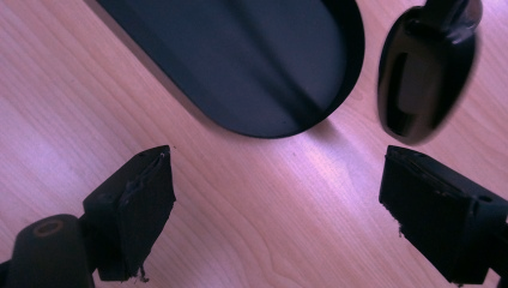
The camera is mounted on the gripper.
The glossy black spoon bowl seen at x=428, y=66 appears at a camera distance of thirteen centimetres.
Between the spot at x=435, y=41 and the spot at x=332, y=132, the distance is twelve centimetres.
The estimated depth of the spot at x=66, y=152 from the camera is twenty-two centimetres.
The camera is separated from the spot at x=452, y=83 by thirteen centimetres.
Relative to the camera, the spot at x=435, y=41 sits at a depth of twelve centimetres.
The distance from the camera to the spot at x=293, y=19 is twenty-three centimetres.
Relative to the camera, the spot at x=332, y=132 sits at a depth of twenty-four centimetres.
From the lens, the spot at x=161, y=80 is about twenty-two centimetres away.
